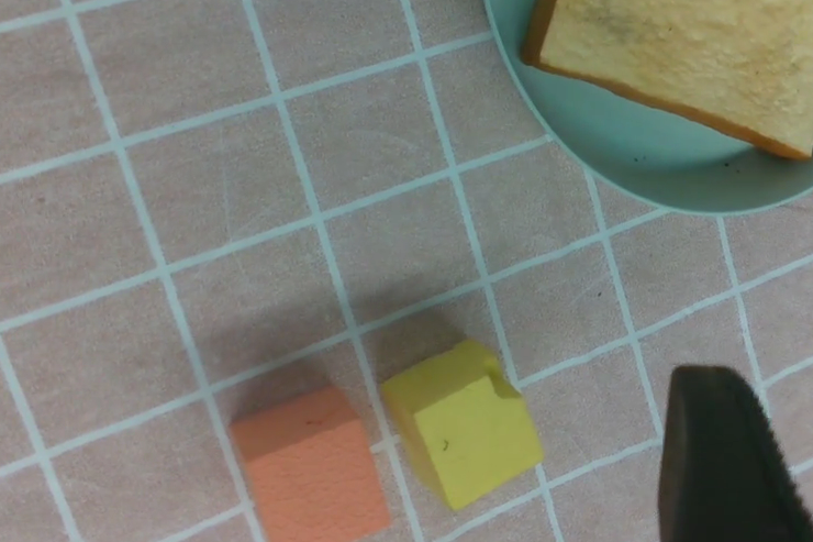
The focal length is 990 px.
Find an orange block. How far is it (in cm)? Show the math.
Position in the image: (299, 442)
Edge pixels: (252, 497), (372, 456)
Size in the image = √((372 − 252)² + (497 − 456)²) = 127 px
Physical size ≈ 3.6 cm
Depth = focal length × physical size ÷ size in the image = 990 × 3.6 ÷ 127 = 28.1 cm
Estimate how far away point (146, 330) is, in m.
0.301
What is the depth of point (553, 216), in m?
0.350
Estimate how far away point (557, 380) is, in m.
0.357
